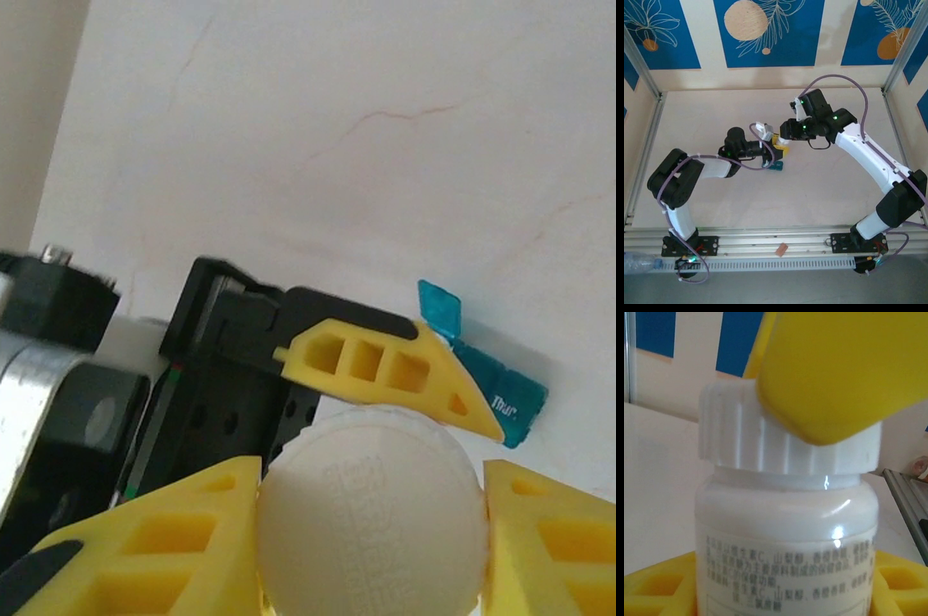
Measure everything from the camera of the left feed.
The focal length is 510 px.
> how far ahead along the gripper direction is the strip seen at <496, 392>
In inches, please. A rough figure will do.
7 inches
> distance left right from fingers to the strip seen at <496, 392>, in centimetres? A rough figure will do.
right: 7 centimetres
